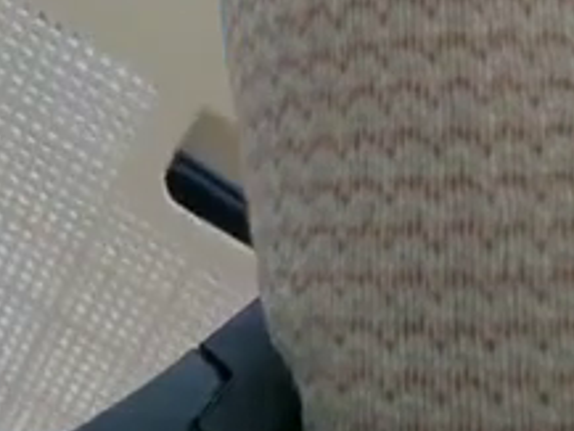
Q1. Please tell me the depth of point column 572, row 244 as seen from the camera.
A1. About 6.4 cm.

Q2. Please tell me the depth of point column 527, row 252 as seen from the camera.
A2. About 6.4 cm.

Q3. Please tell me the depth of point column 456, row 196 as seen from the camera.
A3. About 6.4 cm.

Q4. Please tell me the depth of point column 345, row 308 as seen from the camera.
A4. About 6.9 cm.

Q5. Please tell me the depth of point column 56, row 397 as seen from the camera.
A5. About 23.9 cm.

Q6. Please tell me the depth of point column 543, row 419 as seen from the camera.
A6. About 6.5 cm.

